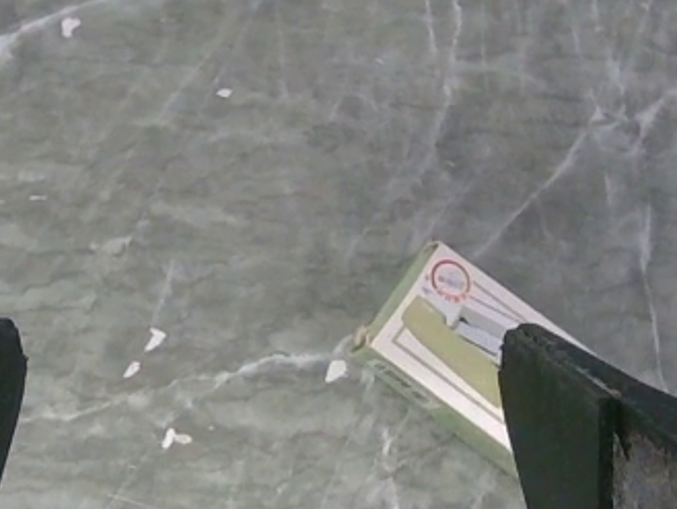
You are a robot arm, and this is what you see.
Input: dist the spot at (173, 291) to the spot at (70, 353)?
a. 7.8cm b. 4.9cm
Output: b
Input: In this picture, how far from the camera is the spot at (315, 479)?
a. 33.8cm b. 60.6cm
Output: a
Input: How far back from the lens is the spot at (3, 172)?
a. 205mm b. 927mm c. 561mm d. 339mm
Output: d
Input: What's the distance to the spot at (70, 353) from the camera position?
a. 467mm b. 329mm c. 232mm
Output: b
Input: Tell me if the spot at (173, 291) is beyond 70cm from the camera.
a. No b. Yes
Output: a
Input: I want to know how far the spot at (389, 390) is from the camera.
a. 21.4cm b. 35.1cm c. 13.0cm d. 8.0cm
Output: b
